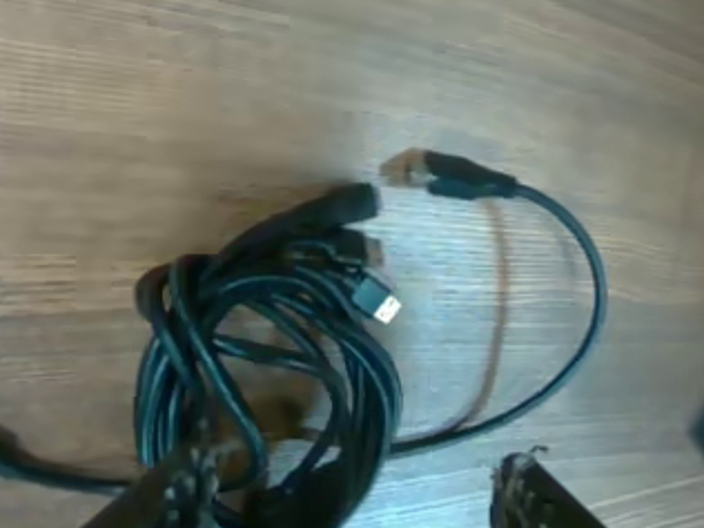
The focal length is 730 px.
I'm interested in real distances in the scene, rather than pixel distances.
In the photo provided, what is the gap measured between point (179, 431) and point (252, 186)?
9.3 centimetres

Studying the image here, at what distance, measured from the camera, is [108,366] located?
0.838 ft

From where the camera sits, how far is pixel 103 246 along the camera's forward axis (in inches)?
9.77

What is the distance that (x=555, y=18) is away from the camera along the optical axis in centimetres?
35.2

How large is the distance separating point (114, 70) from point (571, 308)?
262mm

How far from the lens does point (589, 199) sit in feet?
1.26

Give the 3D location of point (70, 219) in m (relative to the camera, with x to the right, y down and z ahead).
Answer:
(-0.094, -0.015, 0.241)

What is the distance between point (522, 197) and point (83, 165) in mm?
208

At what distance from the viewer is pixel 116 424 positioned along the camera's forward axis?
26.0cm

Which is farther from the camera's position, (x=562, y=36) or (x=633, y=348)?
(x=633, y=348)

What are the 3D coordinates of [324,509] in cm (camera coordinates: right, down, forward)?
(-1.0, 9.3, 28.0)

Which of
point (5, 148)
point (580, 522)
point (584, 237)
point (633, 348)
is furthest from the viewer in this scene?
point (633, 348)

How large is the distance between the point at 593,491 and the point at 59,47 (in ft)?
1.19

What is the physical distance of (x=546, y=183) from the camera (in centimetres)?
36.4

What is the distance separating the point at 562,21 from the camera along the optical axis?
1.161ft

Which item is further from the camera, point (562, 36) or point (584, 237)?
point (584, 237)

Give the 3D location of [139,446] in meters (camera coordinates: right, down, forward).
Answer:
(-0.073, 0.062, 0.251)

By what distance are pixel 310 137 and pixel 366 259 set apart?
0.183ft

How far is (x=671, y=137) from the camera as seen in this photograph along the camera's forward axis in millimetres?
417

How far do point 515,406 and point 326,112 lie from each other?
0.18 m

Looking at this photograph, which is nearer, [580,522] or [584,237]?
[580,522]

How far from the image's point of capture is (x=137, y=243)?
0.25 metres

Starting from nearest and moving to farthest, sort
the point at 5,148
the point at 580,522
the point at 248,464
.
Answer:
the point at 580,522 < the point at 5,148 < the point at 248,464
